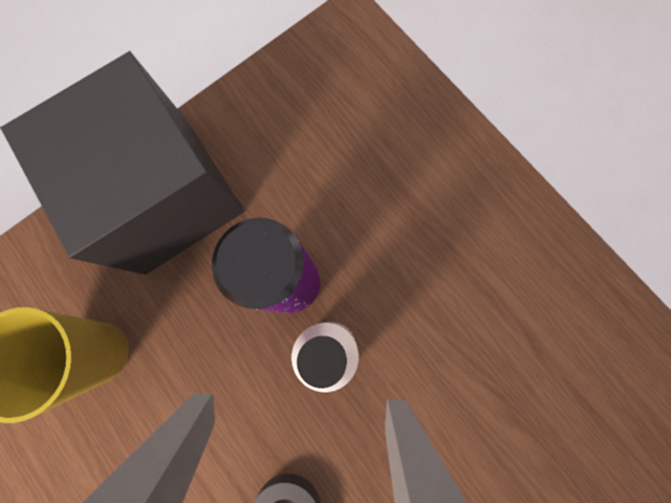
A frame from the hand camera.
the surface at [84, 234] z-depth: 25.9 centimetres
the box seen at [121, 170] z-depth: 26.6 centimetres
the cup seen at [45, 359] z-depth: 31.6 centimetres
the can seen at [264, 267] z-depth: 21.6 centimetres
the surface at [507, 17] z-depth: 137.8 centimetres
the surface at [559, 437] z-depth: 31.8 centimetres
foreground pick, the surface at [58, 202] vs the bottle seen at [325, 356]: the bottle seen at [325, 356]
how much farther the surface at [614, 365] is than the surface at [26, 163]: 5.7 centimetres
